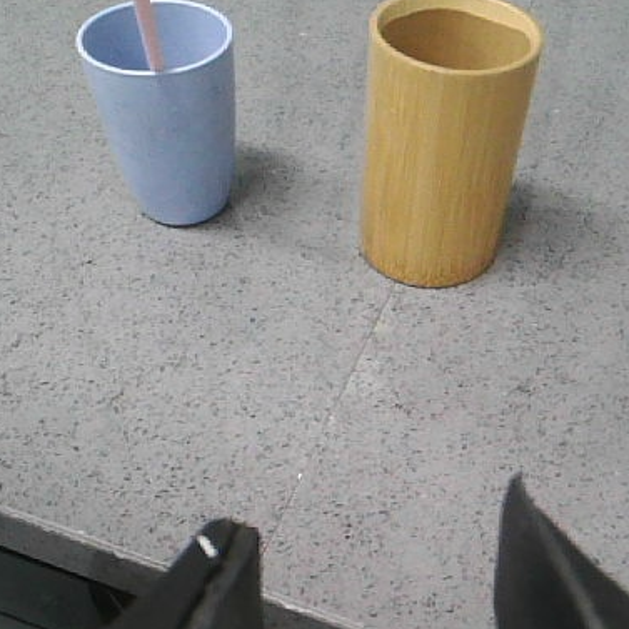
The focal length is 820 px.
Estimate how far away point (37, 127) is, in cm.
55.0
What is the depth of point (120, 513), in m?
0.358
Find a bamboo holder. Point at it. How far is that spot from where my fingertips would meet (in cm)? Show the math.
Where the fingertips would meet: at (379, 573), depth ≈ 11.7 cm
Bamboo holder: at (454, 54), depth ≈ 43.0 cm
Ahead = object depth - fingertip depth = 43.0 - 11.7 = 31.3 cm
Right of the fingertips ≈ 4.7 cm
Down from the fingertips ≈ -18.5 cm
Distance = sqrt(ahead^2 + right^2 + down^2) = sqrt(31.3^2 + 4.7^2 + (-18.5)^2) = 36.7 cm
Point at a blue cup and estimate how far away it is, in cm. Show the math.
Pixel: (169, 120)
Opposite edges: (100, 115), (234, 108)
Size in the image = sqrt((234 - 100)^2 + (115 - 108)^2) = 134 px
Actual size ≈ 6.9 cm
Distance from the camera = focal length * actual size / size in the image = 820 * 6.9 / 134 = 42.2 cm
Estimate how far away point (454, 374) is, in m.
0.416
